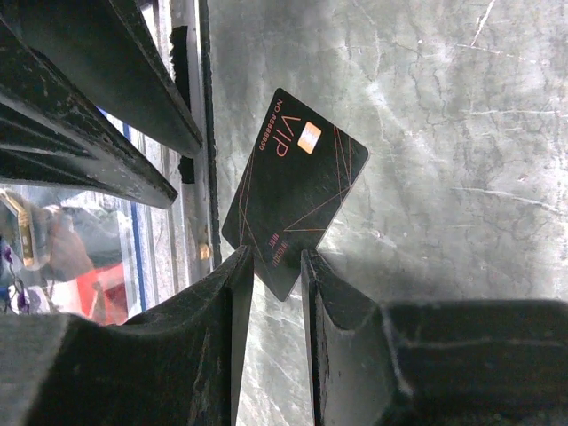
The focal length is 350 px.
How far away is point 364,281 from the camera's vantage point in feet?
0.450

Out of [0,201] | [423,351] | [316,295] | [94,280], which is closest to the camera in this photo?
[423,351]

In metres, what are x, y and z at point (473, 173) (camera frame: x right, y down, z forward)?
(0.056, -0.011, 0.106)

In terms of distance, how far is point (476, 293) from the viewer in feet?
0.362

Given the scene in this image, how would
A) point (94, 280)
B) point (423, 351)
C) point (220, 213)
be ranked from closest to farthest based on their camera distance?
point (423, 351)
point (220, 213)
point (94, 280)

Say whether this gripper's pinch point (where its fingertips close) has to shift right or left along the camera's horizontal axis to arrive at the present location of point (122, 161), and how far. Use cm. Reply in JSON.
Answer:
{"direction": "left", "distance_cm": 4.9}

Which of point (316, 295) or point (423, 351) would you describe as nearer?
point (423, 351)

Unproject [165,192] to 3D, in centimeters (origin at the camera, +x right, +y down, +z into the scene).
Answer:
(-4.7, -0.7, 13.0)

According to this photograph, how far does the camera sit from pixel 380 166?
126 millimetres

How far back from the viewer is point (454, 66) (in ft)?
0.345

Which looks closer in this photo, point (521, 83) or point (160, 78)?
point (521, 83)

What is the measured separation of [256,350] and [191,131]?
0.390 ft

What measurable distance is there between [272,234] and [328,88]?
0.071 meters

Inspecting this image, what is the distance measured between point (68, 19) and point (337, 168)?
109mm

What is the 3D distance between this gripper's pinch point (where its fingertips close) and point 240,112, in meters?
0.071

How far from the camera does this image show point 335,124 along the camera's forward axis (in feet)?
0.446

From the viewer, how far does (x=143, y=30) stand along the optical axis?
0.391 feet

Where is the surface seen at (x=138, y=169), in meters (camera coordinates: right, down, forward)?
(-0.050, -0.014, 0.115)

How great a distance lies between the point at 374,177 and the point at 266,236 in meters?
0.065

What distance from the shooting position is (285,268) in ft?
0.542

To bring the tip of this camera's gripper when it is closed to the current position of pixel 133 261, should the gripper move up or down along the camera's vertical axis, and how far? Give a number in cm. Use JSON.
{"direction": "down", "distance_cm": 2.2}

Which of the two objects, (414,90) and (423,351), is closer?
(423,351)

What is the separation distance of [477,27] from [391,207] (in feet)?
0.198

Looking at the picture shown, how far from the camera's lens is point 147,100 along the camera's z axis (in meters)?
0.136

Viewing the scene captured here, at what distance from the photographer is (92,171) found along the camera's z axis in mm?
104

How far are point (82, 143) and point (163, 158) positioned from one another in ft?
0.426

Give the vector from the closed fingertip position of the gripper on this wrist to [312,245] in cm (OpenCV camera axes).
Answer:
(1.3, -0.2, 0.3)
